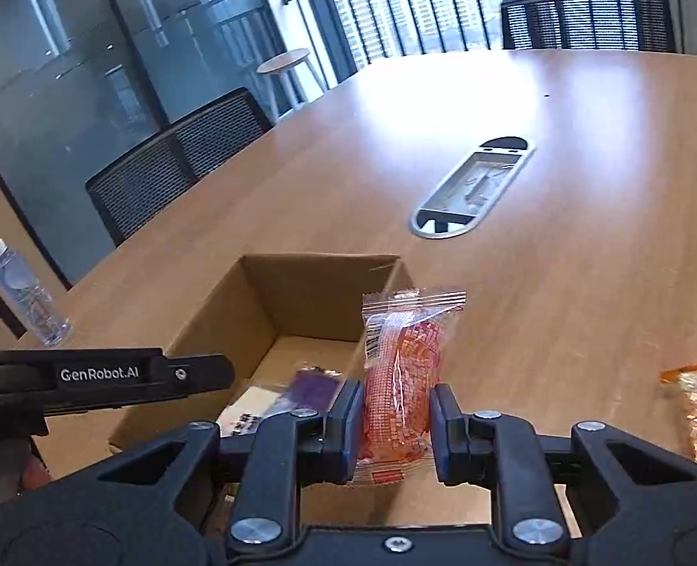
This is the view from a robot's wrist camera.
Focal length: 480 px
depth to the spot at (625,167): 507 millimeters
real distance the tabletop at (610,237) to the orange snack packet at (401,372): 386 millimeters
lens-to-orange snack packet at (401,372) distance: 138 millimeters
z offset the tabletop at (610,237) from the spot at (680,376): 162 millimeters
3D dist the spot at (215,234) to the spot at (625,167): 586 millimeters
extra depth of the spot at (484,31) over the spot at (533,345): 1428 millimeters
